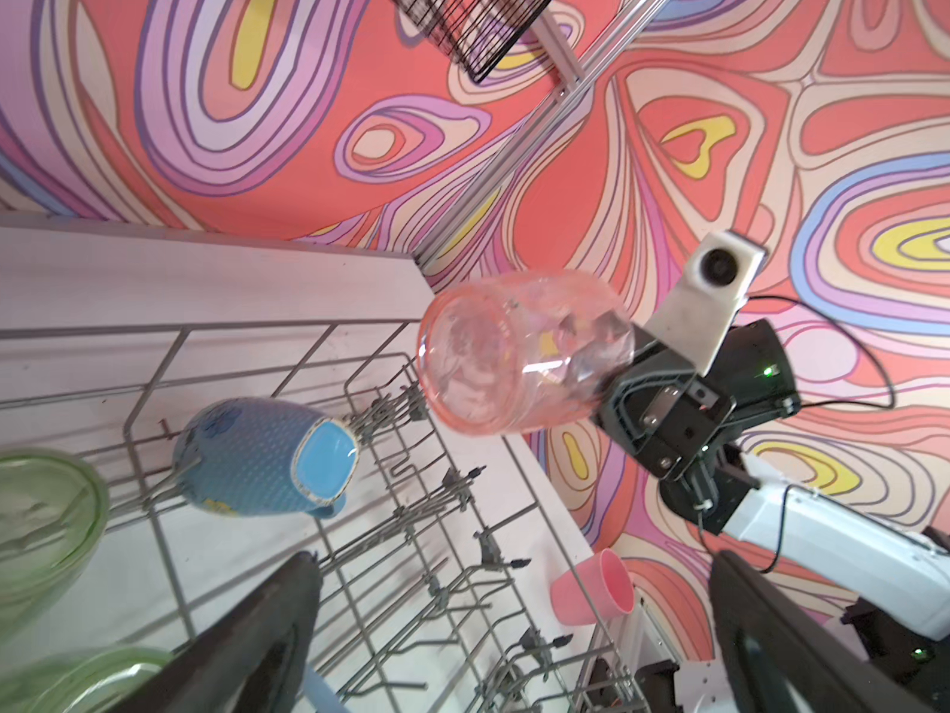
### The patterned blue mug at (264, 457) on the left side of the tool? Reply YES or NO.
YES.

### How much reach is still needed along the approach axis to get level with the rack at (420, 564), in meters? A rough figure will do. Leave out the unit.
0.25

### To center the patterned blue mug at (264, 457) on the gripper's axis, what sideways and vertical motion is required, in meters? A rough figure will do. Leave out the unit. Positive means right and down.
-0.15, 0.08

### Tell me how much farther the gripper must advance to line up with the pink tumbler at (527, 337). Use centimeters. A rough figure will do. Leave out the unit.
8

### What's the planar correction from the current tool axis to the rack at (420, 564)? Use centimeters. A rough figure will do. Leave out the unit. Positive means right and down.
-11, 34

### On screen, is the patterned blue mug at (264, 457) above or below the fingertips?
Above.

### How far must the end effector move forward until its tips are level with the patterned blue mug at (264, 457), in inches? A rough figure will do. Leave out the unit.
5

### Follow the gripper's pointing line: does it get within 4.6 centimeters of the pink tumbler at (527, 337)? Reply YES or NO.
YES.

